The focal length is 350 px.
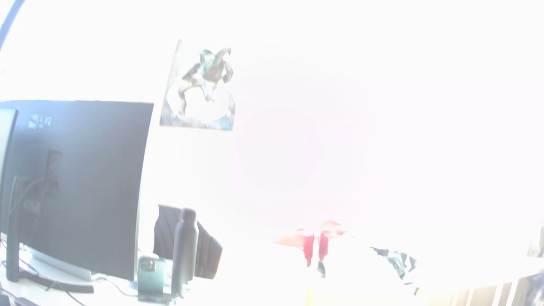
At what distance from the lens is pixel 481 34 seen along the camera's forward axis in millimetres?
1052

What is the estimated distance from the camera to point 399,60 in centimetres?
108.6

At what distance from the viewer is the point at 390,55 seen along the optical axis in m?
1.08

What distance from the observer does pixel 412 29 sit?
106.1 cm

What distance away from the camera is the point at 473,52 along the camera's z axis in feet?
3.49

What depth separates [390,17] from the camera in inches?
41.59

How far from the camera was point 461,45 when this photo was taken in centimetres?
106.2

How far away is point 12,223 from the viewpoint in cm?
59.9
